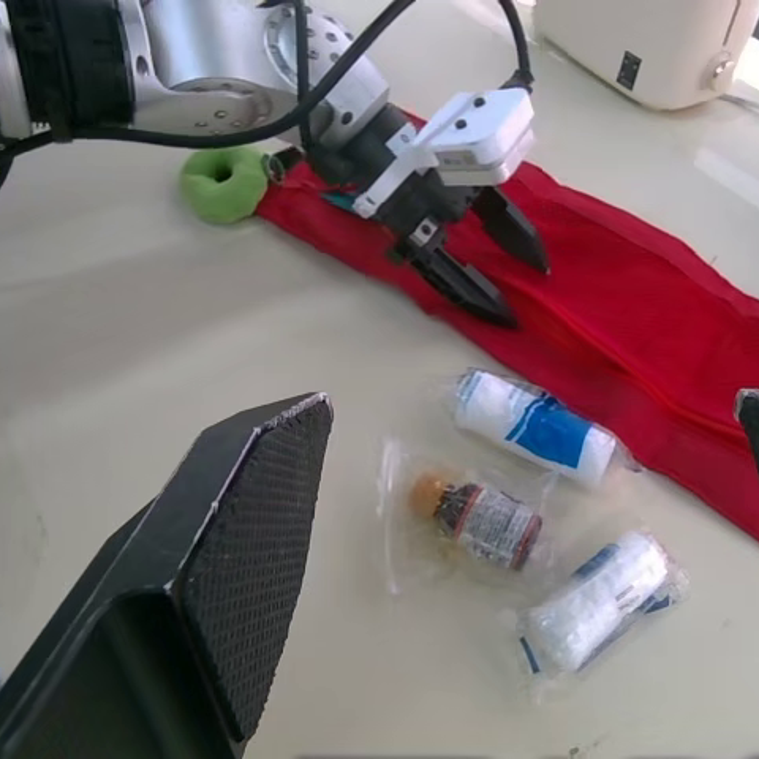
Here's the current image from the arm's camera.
What is the camera-relative position of the plastic packet, in millimeters, with the axes x right, y down, z forward? 21, 16, 311
Provide the 3D position vector of the bottle in the camera's frame, axes x right, y down, z forward, in millimeters. 9, 66, 285
